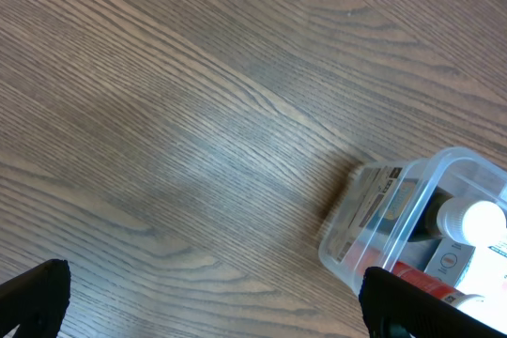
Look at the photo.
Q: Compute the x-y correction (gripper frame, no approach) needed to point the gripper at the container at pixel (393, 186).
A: Right by 13.6 centimeters; down by 3.9 centimeters.
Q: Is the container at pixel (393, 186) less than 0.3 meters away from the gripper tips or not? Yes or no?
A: Yes.
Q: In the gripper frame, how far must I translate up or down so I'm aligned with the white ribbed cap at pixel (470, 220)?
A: Down by 3.7 centimeters.
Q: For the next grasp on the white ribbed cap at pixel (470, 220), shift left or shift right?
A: Right.
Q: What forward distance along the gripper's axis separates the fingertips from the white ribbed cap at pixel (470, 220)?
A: 8.3 centimeters.
